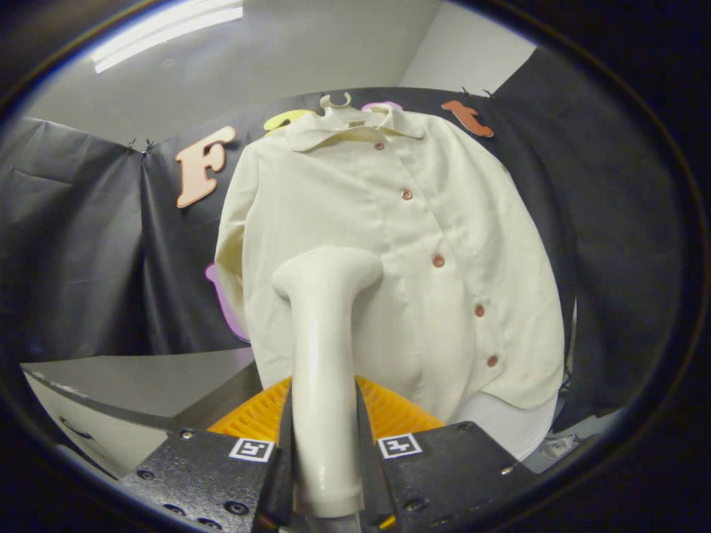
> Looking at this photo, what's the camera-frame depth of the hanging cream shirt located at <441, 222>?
That's 0.288 m.
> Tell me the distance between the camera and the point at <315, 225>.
Roughly 0.270 m from the viewpoint.
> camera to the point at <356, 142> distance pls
The point at <356, 142> sits about 0.314 m away.
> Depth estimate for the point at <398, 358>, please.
Somewhere near 0.231 m.
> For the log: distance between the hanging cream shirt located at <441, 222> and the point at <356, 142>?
Roughly 0.179 m in a straight line.
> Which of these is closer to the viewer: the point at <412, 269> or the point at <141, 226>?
The point at <412, 269> is closer.
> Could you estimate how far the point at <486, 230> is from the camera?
0.291 m or so.
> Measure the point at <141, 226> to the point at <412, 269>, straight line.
Around 0.835 m.
